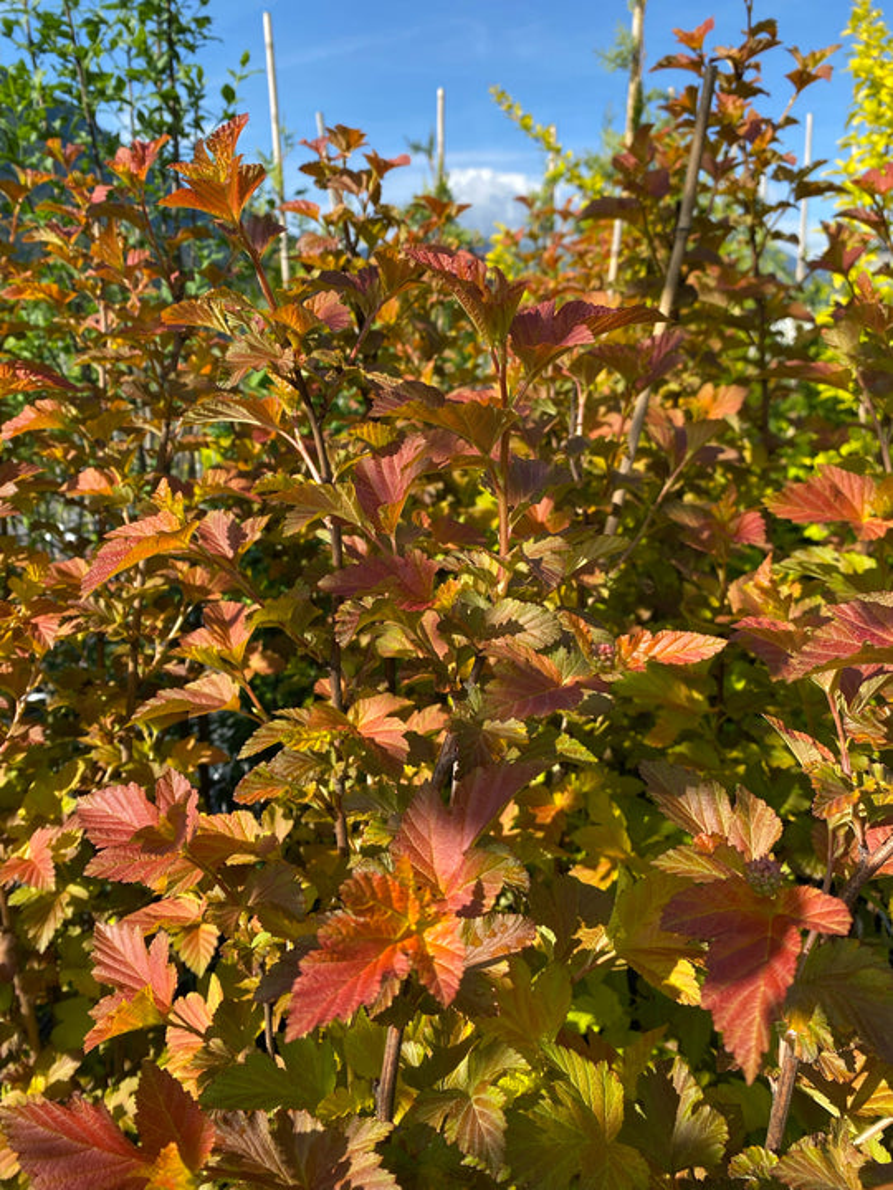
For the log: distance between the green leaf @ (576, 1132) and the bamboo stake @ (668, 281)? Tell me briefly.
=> Somewhere around 811 mm.
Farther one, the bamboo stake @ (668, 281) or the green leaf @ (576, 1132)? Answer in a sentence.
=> The bamboo stake sits farther back.
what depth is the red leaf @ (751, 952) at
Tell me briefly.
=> Around 352 mm.
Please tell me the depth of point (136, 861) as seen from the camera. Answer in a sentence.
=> That's 474 mm.
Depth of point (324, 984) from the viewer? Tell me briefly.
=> Roughly 333 mm.
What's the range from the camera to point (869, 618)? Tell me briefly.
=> 390 mm, roughly.
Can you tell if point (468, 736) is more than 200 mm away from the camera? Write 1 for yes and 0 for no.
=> 1
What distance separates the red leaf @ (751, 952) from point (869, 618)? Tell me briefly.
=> 147 mm
